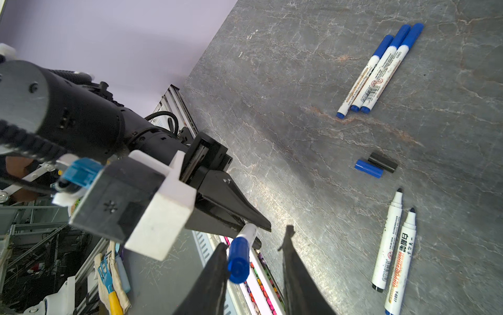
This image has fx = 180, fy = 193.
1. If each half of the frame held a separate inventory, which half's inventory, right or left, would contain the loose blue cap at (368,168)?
Right.
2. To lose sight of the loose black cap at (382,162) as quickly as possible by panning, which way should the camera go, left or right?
Left.
